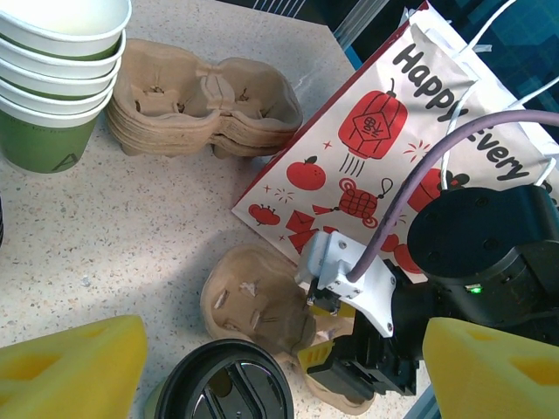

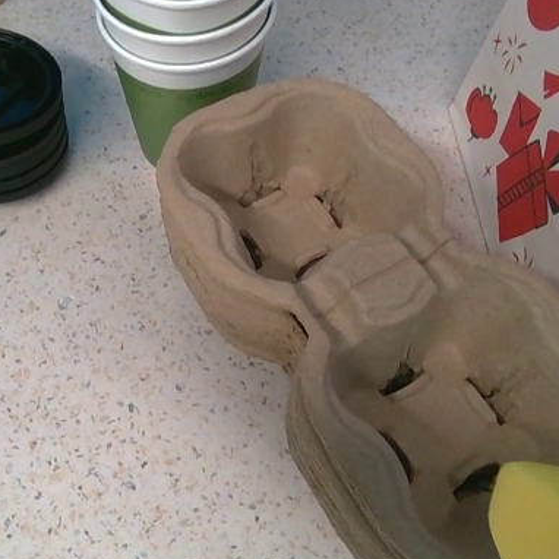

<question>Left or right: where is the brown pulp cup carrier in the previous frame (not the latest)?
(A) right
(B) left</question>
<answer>(B)</answer>
